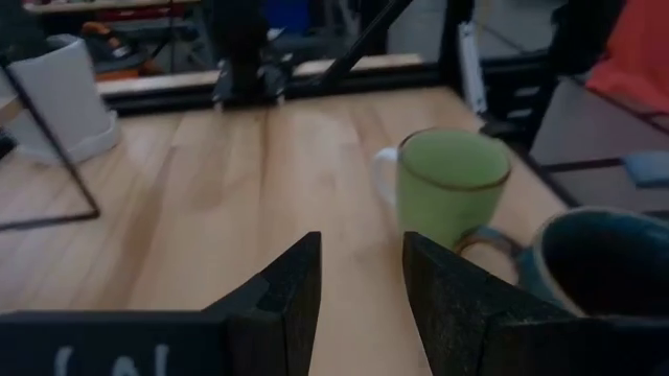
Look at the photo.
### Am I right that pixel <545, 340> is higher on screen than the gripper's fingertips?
No.

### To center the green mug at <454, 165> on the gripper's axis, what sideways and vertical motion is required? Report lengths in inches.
It's 3.8 in to the right and 1.1 in down.

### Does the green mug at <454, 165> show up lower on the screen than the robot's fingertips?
No.

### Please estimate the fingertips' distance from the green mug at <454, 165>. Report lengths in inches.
The gap is 8.9 in.

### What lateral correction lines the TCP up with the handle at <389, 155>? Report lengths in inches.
My estimate is 1.4 in to the right.

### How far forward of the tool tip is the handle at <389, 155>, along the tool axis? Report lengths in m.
Roughly 0.203 m.

